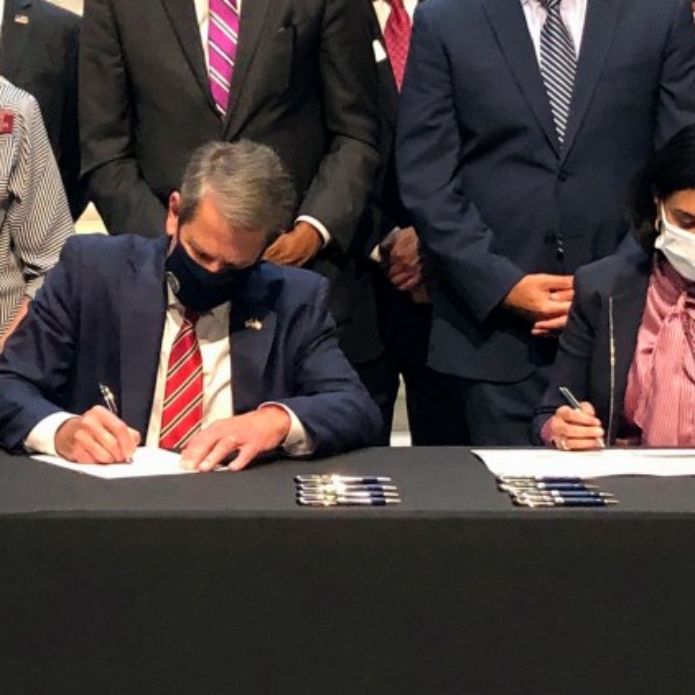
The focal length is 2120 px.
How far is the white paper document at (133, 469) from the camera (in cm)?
325.0
